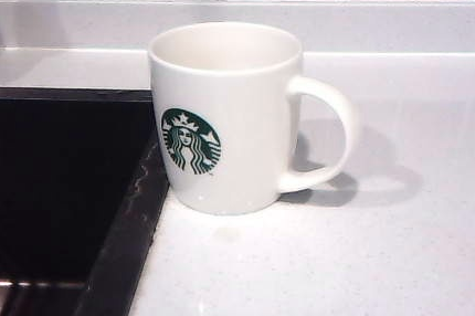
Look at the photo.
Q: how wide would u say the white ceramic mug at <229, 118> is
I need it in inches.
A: Around 4.2 inches across.
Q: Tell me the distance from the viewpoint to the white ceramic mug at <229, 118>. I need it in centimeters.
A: Around 25.5 centimeters.
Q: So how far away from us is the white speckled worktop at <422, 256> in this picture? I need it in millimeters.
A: Around 264 millimeters.
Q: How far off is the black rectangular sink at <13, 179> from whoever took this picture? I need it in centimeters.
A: I'd estimate 46.2 centimeters.
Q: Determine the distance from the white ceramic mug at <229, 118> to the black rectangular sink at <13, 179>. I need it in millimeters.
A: Roughly 295 millimeters.
